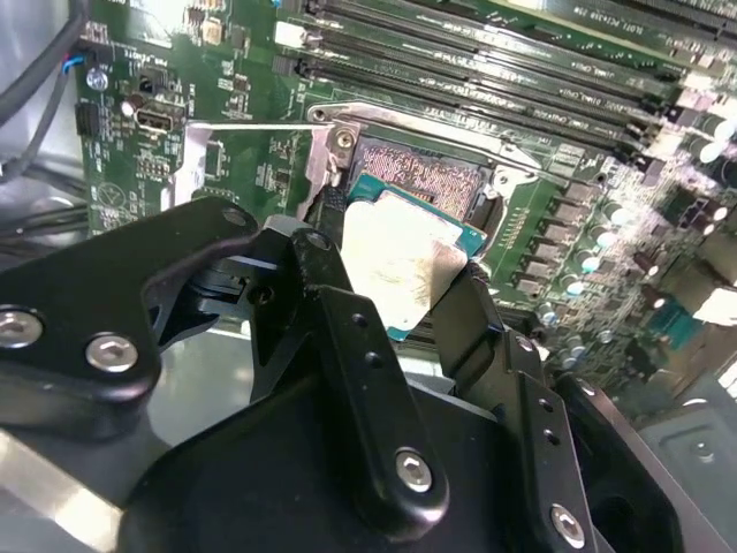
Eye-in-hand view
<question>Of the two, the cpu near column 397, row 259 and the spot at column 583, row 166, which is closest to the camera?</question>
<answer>The cpu near column 397, row 259 is closer.</answer>
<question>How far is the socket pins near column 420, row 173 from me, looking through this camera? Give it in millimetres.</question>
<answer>The camera is 197 mm from the socket pins near column 420, row 173.</answer>
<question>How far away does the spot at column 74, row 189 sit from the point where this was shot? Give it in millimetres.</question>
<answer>It's 218 mm away.</answer>
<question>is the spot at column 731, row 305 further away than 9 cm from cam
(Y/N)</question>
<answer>Y</answer>
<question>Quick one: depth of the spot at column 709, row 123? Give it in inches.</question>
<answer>7.2 in from the camera.</answer>
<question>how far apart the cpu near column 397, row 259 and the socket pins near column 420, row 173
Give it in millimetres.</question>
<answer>Around 67 mm, point to point.</answer>
